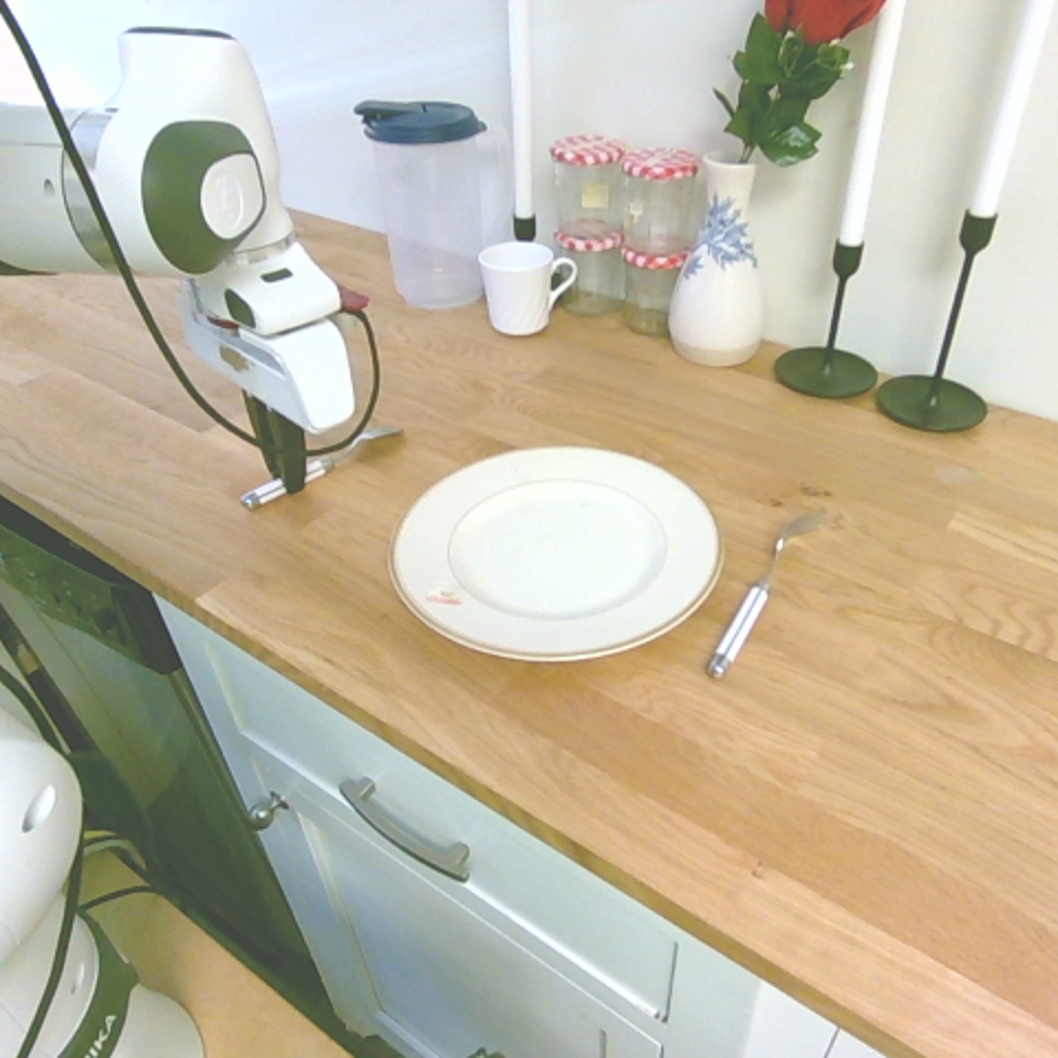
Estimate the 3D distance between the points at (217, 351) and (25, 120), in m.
0.23
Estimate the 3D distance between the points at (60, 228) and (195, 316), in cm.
21.1
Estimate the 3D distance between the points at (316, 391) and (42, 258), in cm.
17.7
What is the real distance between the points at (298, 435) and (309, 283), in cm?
15.1
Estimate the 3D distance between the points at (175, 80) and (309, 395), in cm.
20.5
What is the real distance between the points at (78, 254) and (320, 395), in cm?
16.9
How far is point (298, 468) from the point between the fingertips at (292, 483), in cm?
2.6
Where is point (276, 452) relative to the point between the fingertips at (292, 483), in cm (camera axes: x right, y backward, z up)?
0.0, 3.6, 2.4
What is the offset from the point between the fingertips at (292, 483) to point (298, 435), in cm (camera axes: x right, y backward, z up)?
1.9, 4.0, 3.8
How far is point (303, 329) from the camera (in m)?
0.61
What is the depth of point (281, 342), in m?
0.60
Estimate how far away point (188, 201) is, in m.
0.49
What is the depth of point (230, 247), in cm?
52.9
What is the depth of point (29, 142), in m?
0.48
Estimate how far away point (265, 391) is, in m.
0.66
